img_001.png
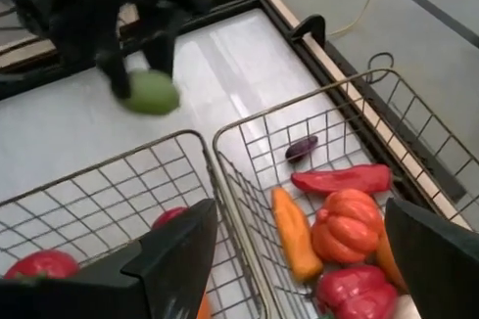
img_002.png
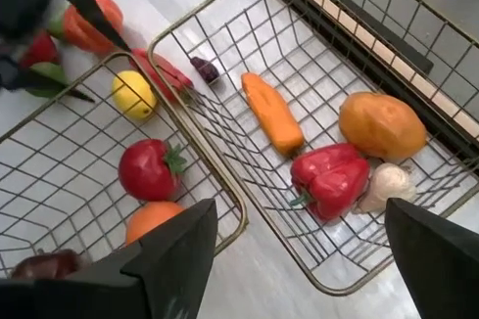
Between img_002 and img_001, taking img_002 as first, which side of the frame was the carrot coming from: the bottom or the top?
the top
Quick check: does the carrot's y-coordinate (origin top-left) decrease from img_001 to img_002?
yes
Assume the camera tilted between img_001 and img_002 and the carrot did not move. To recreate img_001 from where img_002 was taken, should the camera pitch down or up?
up
